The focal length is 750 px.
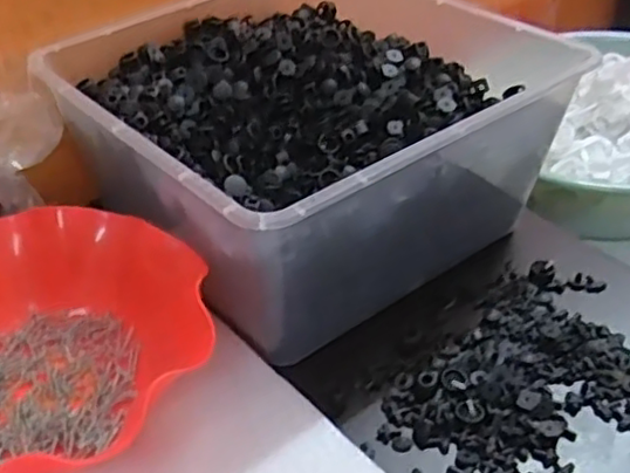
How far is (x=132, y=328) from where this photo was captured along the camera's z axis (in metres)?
0.493

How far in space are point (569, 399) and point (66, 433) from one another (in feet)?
1.002

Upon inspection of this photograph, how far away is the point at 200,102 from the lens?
56.0 centimetres

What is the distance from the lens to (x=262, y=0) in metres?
0.683

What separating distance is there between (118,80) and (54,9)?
0.226 feet

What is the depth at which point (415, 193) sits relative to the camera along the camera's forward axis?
1.548 feet

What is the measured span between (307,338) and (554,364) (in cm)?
15.8

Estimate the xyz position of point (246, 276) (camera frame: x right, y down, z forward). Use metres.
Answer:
(-0.041, 0.024, 0.447)

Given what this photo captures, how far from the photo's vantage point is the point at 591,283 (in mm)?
557

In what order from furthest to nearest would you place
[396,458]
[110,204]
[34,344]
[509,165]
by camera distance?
[110,204] > [509,165] > [34,344] > [396,458]

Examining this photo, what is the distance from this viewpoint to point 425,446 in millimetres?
444

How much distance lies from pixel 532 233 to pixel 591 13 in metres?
0.626

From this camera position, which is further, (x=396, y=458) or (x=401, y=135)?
(x=401, y=135)

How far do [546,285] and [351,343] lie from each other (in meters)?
0.153

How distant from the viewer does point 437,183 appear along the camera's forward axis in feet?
1.581

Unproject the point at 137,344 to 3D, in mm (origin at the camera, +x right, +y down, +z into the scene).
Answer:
(-116, 71, 481)

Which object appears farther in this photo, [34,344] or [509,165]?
[509,165]

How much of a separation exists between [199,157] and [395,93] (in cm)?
16.2

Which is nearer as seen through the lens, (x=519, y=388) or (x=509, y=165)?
(x=519, y=388)

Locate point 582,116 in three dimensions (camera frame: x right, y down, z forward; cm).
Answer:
(26.7, -11.9, 78.9)

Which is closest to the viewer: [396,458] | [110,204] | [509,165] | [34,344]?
[396,458]

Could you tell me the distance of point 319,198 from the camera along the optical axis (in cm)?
40.0

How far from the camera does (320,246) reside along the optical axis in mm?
435
